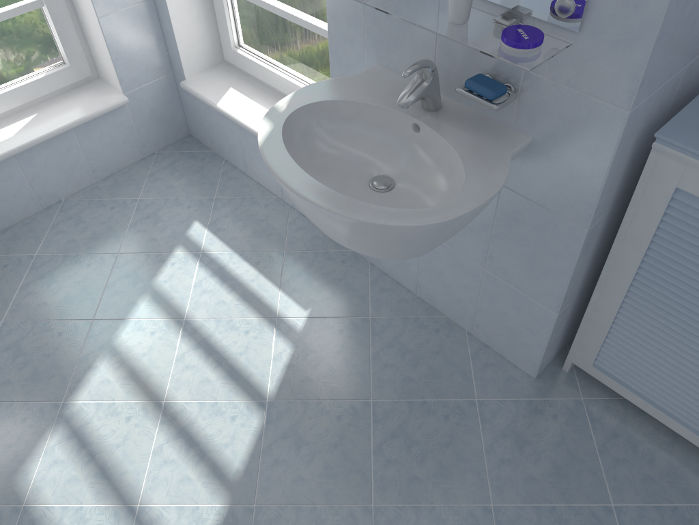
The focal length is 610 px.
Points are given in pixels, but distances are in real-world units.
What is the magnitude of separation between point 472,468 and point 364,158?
3.10 feet

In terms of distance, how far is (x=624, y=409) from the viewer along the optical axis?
1878mm

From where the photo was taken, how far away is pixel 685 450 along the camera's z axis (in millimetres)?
1782

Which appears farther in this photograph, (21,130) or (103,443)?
(21,130)

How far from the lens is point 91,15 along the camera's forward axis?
2378mm

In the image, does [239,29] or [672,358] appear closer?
[672,358]

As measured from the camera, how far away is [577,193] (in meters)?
1.44

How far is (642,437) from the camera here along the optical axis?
181 centimetres

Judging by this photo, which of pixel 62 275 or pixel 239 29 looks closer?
pixel 62 275

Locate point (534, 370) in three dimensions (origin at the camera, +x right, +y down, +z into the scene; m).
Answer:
(0.59, 0.35, 1.94)

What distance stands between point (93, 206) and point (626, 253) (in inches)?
83.3

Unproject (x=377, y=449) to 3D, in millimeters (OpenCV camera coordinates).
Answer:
(83, 559, 1814)

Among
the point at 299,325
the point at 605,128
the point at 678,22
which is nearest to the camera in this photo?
the point at 678,22

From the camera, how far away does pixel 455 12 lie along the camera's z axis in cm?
126

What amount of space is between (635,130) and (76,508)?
1761 millimetres

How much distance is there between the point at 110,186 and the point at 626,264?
2140 millimetres

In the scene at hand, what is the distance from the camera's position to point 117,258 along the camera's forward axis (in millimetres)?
2396

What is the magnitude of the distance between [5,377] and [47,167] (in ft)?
3.05

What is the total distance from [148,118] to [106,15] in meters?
0.49

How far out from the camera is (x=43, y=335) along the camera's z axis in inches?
84.5

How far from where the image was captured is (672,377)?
65.7 inches

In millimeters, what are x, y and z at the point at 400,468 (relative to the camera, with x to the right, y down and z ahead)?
(149, 602, 1772)

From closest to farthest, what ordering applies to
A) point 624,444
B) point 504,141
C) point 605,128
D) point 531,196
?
point 605,128, point 504,141, point 531,196, point 624,444
